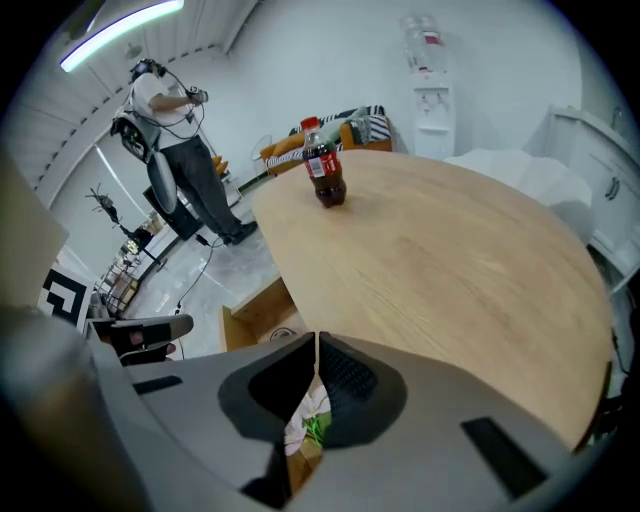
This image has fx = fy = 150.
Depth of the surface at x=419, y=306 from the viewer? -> 5.1 inches.
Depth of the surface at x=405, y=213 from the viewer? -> 8.5 inches.
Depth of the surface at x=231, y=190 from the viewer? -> 81.4 inches.
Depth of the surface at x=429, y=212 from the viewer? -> 7.9 inches.
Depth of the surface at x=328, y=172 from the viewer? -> 9.1 inches.
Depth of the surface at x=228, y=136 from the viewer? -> 77.8 inches.
